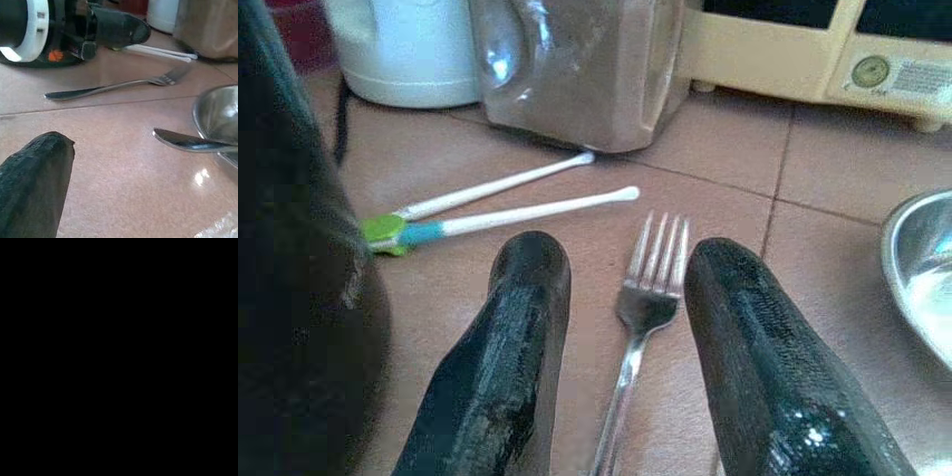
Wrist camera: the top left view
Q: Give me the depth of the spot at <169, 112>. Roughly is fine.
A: Around 282 millimetres
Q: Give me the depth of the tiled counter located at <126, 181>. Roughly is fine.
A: Around 197 millimetres
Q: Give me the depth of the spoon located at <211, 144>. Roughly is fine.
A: Around 183 millimetres
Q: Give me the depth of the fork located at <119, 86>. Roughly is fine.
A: Around 324 millimetres
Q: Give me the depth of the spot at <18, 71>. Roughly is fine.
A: Around 344 millimetres
